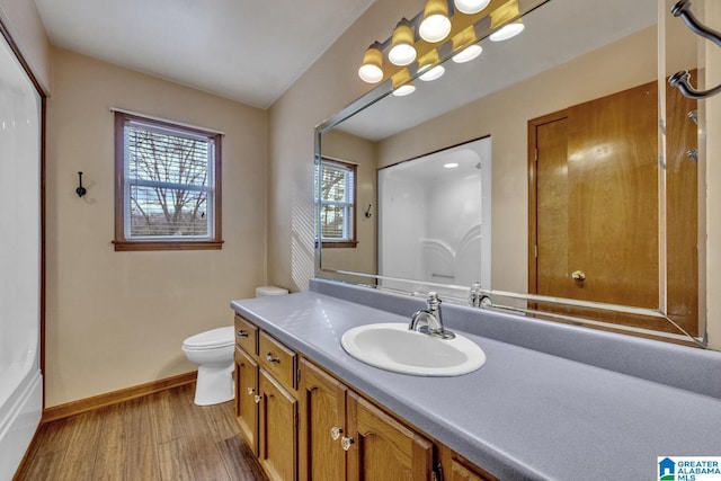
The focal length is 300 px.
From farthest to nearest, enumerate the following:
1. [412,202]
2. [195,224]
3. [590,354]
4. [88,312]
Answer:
1. [195,224]
2. [88,312]
3. [412,202]
4. [590,354]

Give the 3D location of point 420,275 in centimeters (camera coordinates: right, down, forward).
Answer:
(29, 17, 142)

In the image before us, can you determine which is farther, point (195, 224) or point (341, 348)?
point (195, 224)

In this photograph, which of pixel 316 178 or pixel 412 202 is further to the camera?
pixel 316 178

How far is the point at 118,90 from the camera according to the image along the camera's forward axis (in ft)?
7.09

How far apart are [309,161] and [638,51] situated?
5.89 ft

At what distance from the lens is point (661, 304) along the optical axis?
774 millimetres

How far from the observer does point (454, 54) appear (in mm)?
1258

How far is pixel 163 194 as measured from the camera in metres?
2.38

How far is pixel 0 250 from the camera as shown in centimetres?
163

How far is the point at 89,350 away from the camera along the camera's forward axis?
2064 millimetres

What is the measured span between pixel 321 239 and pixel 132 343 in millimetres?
1621

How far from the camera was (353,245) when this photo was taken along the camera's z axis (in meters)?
1.85

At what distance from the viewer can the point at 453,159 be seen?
1.29m

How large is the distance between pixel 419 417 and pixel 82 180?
8.38 feet

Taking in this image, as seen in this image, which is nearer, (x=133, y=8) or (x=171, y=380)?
(x=133, y=8)

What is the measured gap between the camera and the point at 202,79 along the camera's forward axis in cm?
235

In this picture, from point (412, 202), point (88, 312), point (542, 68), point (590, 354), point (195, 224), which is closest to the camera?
point (590, 354)

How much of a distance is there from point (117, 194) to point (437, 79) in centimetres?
227

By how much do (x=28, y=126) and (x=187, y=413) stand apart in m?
2.01

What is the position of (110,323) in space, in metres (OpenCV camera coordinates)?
(-1.78, 0.59, 2.14)

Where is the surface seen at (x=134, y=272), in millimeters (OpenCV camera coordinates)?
(-1681, 235, 2232)

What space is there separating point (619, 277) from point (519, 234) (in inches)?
11.9
